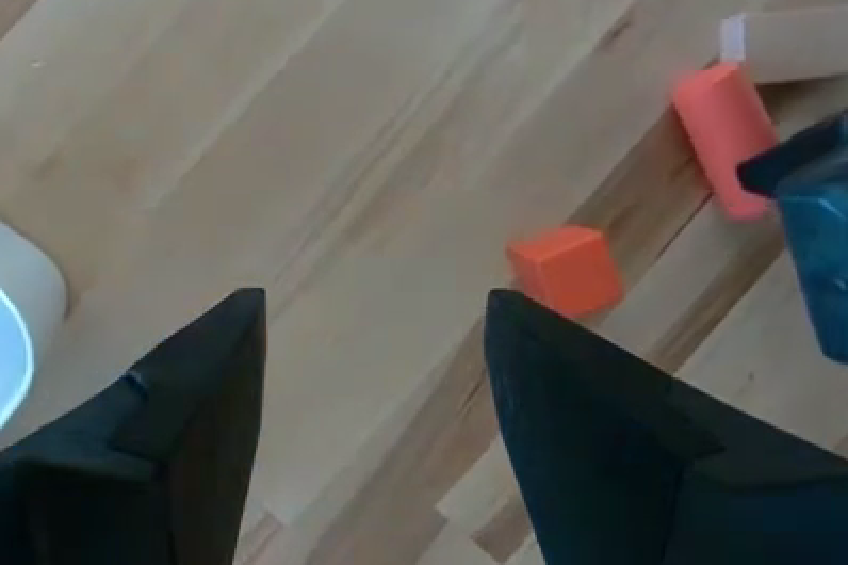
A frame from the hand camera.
The straight-line distance between the gripper tips and the pale wood block near (800, 39) is 27.8 cm.
